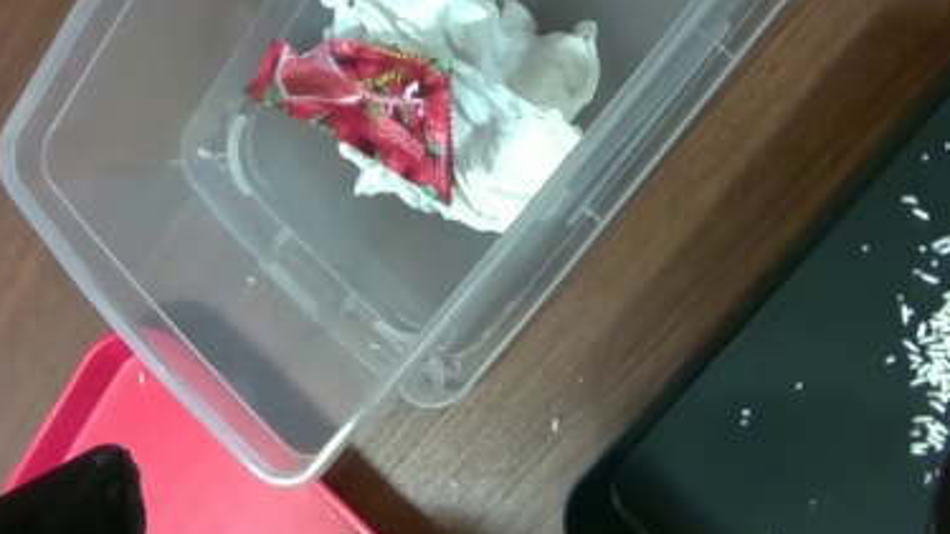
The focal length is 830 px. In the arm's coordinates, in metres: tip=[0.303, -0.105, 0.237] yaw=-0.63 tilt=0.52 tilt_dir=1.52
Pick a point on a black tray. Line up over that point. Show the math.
Black tray: pixel (708, 484)
Spot straight below the gripper: (720, 277)
Error right in the image: about -0.004 m
Error up in the image: about -0.085 m
Image right, in the arm's axes = (cos(yaw), sin(yaw)) = (cos(-0.63), sin(-0.63)) = (0.808, -0.589)
Image up, in the arm's axes = (-sin(yaw), cos(yaw)) = (0.589, 0.808)
Move = error right * image right + error up * image up = -0.004 * (0.808, -0.589) + (-0.085) * (0.589, 0.808) = (-0.053, -0.066) m
Target = tip + move = (0.303, -0.105) + (-0.053, -0.066) = (0.250, -0.171) m
Distance to move = sqrt((-0.053)^2 + (-0.066)^2) = 0.085 m
Lined up before the move (within 0.02 m)? 0.085 >= 0.02, so no
